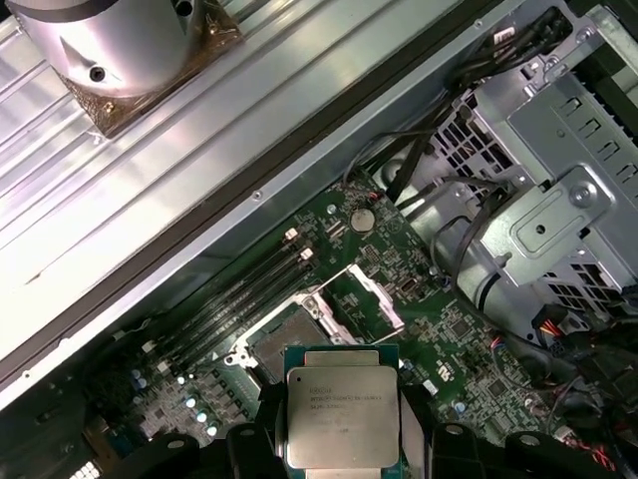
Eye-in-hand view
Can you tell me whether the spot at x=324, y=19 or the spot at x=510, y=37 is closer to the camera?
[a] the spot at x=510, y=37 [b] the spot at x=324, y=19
a
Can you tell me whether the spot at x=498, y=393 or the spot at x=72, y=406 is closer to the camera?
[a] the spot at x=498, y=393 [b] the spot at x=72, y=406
b
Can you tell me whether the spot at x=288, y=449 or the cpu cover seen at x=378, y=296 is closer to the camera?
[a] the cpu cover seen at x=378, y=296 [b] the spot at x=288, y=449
b
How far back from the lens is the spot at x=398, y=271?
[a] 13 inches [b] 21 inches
a
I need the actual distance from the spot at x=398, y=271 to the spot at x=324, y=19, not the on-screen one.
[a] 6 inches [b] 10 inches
b
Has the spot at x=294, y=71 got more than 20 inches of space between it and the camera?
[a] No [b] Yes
a
